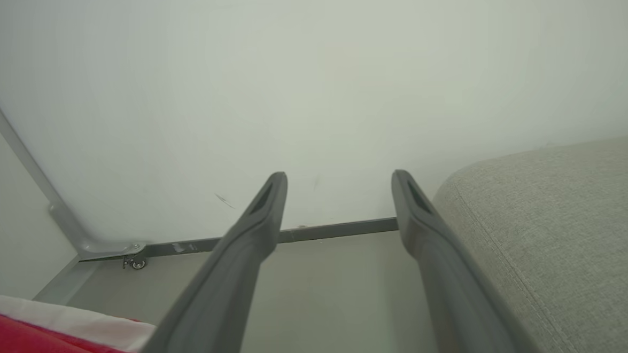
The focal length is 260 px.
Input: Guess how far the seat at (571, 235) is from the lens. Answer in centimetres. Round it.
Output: In this image, the depth of the seat at (571, 235) is roughly 21 cm.
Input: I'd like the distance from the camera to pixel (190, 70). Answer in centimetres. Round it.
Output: From the lens, pixel (190, 70) is about 59 cm away.
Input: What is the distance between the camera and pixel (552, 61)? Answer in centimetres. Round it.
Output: Pixel (552, 61) appears at a camera distance of 52 cm.
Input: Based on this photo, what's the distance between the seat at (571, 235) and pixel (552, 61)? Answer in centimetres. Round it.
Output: The Euclidean distance from the seat at (571, 235) to pixel (552, 61) measures 50 cm.
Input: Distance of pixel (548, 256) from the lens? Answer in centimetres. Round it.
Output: The estimated depth of pixel (548, 256) from the camera is 21 cm.
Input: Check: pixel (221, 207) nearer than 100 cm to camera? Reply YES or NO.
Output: YES.
